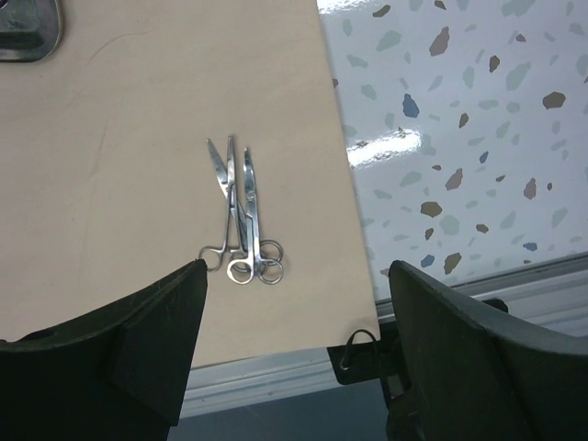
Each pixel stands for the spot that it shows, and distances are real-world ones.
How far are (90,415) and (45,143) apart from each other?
0.332 metres

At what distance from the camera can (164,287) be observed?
109mm

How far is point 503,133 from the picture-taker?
321mm

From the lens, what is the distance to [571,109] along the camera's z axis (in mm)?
312

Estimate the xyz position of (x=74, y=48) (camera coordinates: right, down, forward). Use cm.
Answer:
(-18.2, -14.3, 28.7)

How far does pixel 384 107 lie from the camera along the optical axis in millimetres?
312

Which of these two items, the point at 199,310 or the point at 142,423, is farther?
the point at 199,310

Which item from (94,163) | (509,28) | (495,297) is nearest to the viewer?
(509,28)

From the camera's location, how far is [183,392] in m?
0.119

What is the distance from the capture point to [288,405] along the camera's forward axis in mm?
451

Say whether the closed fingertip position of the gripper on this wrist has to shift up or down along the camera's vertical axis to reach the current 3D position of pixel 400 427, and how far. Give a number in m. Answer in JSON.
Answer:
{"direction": "down", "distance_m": 0.146}

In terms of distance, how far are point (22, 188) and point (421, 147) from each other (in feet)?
1.222

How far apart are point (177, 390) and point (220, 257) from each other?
0.256 m

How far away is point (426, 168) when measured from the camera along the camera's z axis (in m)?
0.334

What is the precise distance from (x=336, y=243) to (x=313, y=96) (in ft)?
0.462

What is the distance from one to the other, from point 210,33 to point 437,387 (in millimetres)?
293

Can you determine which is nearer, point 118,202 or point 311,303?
point 118,202

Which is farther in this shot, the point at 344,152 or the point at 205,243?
the point at 205,243

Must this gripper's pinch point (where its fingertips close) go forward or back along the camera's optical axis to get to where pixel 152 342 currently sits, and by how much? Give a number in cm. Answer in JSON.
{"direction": "back", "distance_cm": 5.6}

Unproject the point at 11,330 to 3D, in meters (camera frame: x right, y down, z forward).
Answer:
(-0.326, 0.117, 0.401)

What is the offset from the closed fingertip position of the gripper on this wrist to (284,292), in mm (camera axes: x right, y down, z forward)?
(-17, 52, 233)

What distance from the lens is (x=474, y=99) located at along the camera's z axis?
309 mm

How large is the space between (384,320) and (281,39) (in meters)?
0.299

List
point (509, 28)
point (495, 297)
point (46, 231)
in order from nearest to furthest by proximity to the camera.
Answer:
point (509, 28), point (46, 231), point (495, 297)

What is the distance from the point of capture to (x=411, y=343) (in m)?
0.120

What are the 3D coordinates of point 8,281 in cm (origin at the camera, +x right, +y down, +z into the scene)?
(-30.8, 5.8, 37.6)

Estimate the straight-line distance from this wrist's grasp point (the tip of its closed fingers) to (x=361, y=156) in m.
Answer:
0.205
